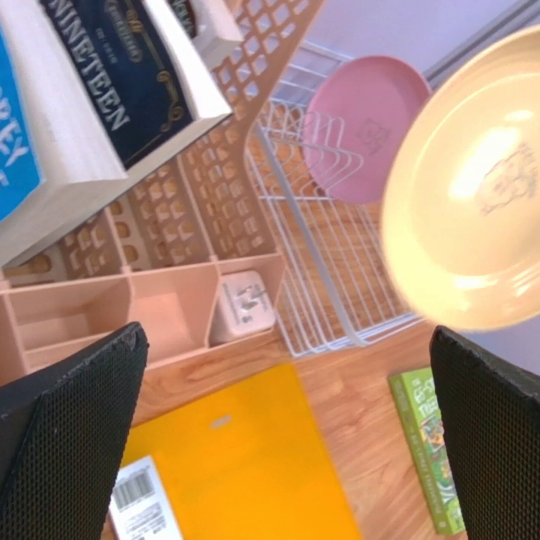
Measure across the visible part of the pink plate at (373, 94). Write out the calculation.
Real size ≈ 19.3 cm
Edges: (326, 190), (389, 57)
Apparent size = √((389 - 326)² + (190 - 57)²) = 147 px
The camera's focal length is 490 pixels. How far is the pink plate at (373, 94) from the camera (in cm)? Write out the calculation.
Depth = focal length × real size / apparent size = 490 × 19.3 / 147 = 64.3 cm
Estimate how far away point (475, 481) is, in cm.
11.1
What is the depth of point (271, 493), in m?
0.450
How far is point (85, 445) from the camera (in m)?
0.105
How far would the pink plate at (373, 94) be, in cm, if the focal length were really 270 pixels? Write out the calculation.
Depth = focal length × real size / apparent size = 270 × 19.3 / 147 = 35.4 cm
